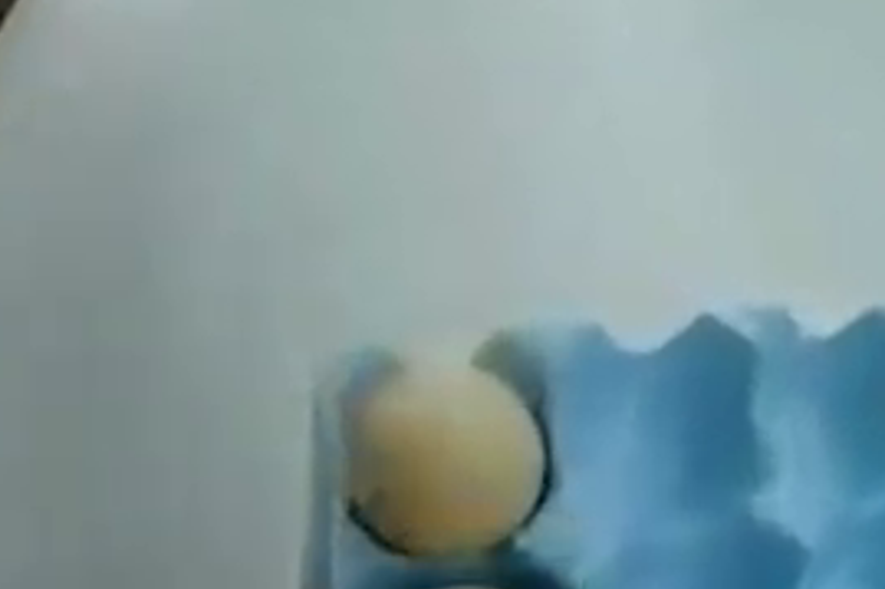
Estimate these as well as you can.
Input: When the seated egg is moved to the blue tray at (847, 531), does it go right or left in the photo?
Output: Right
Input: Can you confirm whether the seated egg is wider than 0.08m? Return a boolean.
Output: False
